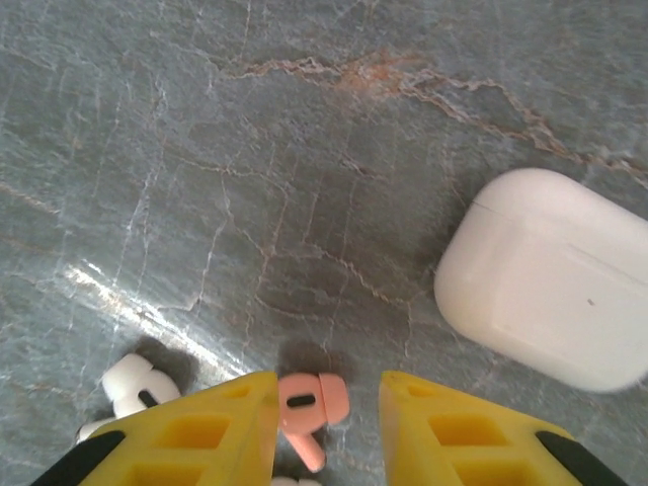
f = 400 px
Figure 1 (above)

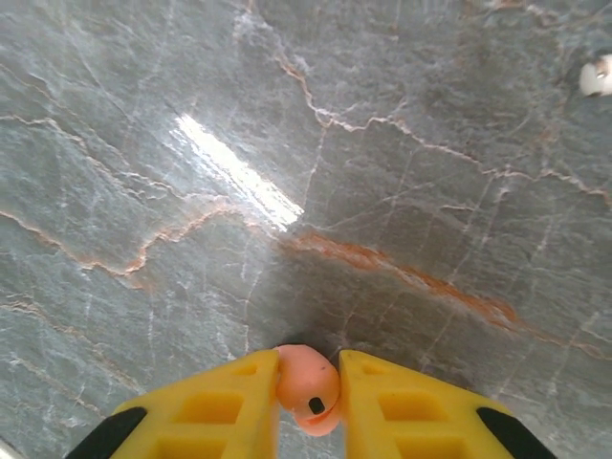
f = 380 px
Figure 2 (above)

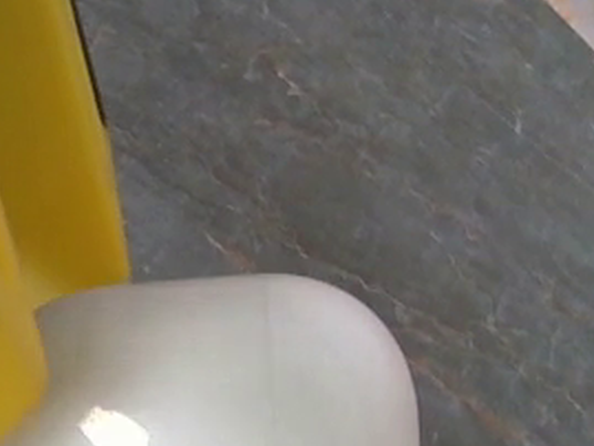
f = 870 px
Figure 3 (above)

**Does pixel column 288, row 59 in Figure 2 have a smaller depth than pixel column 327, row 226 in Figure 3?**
yes

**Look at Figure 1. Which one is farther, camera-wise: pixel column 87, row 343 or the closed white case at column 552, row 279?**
pixel column 87, row 343

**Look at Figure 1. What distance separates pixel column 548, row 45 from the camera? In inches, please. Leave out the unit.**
3.7

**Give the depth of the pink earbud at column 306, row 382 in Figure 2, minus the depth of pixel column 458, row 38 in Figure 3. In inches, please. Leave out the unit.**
-18.6

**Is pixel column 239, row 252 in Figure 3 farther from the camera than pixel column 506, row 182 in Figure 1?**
yes

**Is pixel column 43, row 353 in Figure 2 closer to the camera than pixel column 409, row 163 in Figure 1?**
no

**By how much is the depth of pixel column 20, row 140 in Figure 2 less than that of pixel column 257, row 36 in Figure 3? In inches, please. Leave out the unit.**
15.9

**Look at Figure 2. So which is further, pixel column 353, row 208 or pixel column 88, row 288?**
pixel column 88, row 288

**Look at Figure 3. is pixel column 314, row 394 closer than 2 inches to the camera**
no

